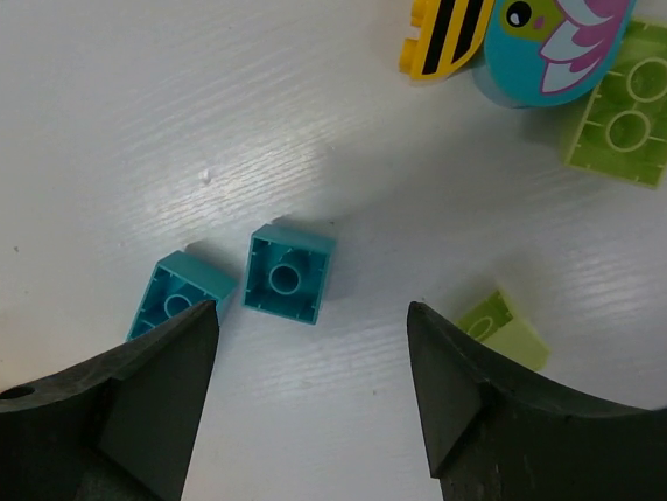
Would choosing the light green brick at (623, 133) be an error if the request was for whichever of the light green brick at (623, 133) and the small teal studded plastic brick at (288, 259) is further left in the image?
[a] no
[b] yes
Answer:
b
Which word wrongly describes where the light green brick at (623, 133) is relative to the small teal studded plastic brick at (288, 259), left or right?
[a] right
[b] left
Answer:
b
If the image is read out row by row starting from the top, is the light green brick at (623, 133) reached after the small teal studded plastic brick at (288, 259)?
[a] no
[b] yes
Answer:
a
